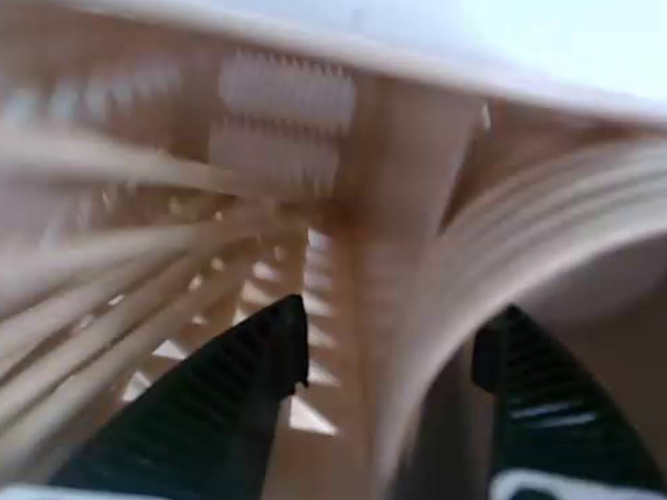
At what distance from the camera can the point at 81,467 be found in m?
0.088

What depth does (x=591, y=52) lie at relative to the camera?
210 mm

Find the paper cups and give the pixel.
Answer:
(577, 230)

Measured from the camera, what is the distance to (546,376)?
0.337 feet

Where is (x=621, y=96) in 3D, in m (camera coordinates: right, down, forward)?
(0.100, -0.053, 0.210)

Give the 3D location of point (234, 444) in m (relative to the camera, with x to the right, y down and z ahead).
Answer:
(-0.015, 0.029, 0.095)

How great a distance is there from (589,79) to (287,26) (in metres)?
0.105

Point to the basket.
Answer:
[284, 105]

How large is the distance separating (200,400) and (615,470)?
6.3cm

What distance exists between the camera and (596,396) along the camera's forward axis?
9.8cm

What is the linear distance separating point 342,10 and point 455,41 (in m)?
0.040

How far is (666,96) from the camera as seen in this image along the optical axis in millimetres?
211

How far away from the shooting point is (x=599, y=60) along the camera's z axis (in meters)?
0.210

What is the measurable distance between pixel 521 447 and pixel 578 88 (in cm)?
15.9

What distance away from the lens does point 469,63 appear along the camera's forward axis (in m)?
0.209

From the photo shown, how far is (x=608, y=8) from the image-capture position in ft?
0.691
